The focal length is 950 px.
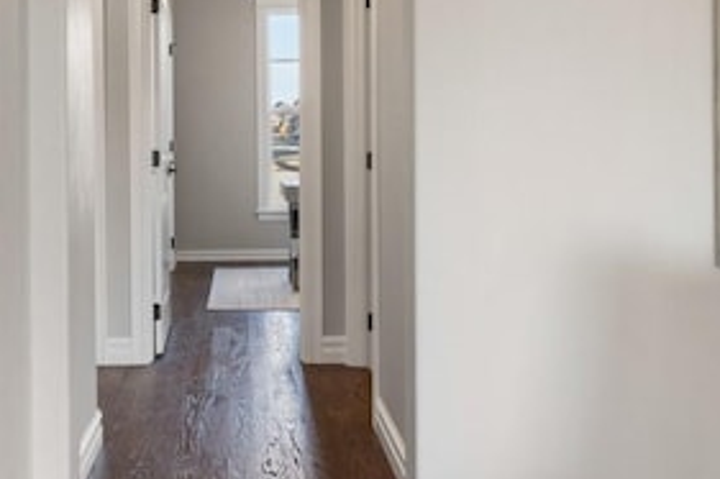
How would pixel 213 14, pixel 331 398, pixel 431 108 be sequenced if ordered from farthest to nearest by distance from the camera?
pixel 213 14 > pixel 331 398 > pixel 431 108

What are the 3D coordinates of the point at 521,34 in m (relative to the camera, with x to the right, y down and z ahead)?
(0.39, -0.50, 2.31)

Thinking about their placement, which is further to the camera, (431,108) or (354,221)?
(354,221)

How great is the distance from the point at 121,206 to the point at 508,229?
7.84ft

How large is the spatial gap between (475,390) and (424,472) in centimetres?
23

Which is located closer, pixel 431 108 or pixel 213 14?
pixel 431 108

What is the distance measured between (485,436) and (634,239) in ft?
1.96

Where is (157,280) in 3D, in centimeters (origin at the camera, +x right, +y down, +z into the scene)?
(-98, 20, 454)

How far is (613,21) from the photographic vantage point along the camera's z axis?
2.34 m

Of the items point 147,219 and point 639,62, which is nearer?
point 639,62

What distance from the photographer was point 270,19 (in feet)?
23.5

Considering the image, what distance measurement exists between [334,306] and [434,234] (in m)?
2.17

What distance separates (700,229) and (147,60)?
2.72 m

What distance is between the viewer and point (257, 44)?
281 inches

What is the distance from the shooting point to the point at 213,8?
7077 millimetres

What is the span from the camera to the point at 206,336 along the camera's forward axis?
4.91 meters

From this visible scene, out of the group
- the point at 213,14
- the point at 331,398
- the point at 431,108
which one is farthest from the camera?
the point at 213,14

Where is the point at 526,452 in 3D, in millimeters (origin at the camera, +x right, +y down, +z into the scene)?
(392, 505, 2453)

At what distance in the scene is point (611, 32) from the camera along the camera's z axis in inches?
92.1

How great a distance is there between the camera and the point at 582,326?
7.95 ft

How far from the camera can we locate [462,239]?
2.36m

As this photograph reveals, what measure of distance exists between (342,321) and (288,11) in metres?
3.46

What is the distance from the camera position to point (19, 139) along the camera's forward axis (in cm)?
214
